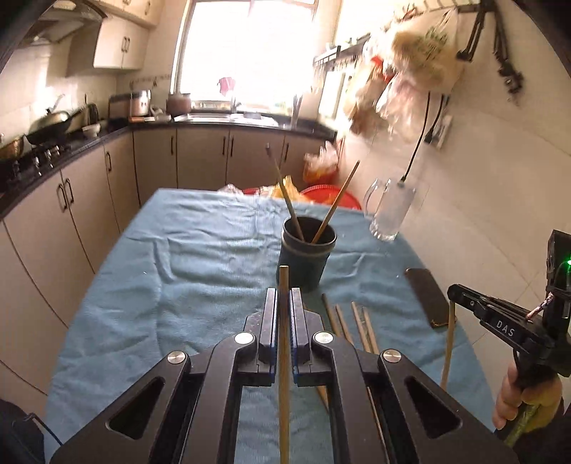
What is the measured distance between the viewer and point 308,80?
4.972 ft

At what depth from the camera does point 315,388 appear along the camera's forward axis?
22.4 cm

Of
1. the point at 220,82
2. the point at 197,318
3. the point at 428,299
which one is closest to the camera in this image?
the point at 197,318

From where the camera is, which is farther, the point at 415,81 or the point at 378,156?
the point at 378,156

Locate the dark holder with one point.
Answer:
[303, 260]

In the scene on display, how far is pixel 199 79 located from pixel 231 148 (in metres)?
0.95

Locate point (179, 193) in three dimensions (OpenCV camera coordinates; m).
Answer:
(-0.283, -0.121, 0.540)

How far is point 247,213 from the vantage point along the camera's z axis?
516mm

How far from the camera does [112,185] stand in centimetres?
103.1

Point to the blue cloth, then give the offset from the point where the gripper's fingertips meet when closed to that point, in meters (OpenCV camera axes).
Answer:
(178, 271), offset (-0.176, 0.021, 0.204)

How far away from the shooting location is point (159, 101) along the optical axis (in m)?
1.45

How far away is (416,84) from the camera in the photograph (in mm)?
459

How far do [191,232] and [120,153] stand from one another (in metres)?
1.20

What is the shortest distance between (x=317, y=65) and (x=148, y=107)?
136.9cm

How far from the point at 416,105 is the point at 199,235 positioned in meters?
0.79

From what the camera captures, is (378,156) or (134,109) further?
(134,109)

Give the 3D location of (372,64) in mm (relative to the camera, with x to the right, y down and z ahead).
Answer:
(369, -728, 649)

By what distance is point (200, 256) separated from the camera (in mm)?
374

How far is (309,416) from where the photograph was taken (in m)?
0.19
